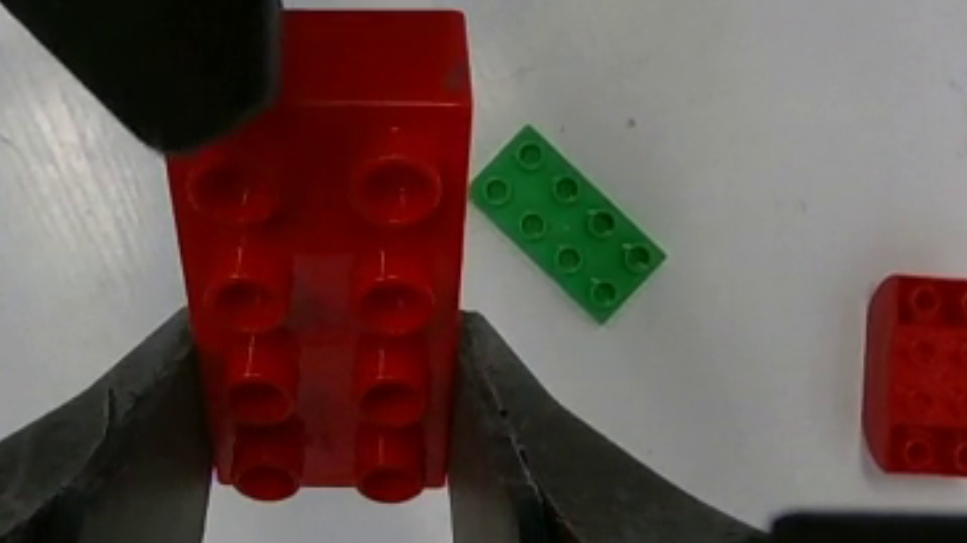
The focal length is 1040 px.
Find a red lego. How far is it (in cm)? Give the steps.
Pixel: (321, 221)
Opposite edges: (182, 251), (460, 257)
Span in the image = √((460 - 182)² + (257 - 251)²) = 278 px
Real span ≈ 3.1 cm
Depth = focal length · real span / span in the image = 1040 · 3.1 / 278 = 11.6 cm
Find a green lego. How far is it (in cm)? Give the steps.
Pixel: (533, 194)
Opposite edges: (496, 159), (634, 290)
Span in the image = √((634 - 496)² + (290 - 159)²) = 190 px
Real span ≈ 6.2 cm
Depth = focal length · real span / span in the image = 1040 · 6.2 / 190 = 33.9 cm
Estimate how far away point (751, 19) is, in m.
0.350
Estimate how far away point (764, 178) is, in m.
0.349
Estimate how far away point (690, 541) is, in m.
0.069
